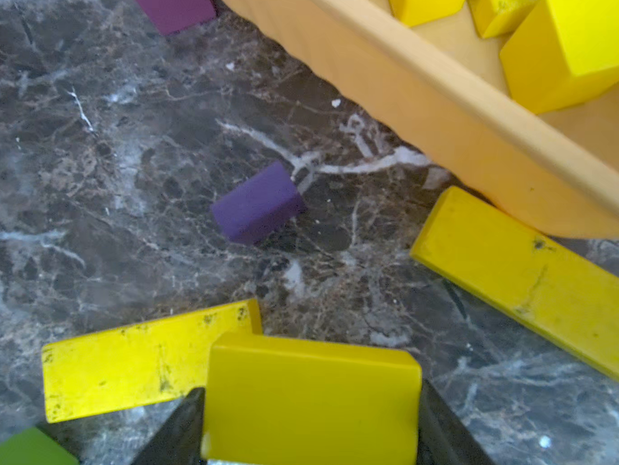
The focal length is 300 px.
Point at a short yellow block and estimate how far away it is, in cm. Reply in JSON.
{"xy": [579, 306], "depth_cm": 10.9}
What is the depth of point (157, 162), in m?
0.146
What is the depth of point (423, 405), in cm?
8.3
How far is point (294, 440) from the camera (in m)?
0.081
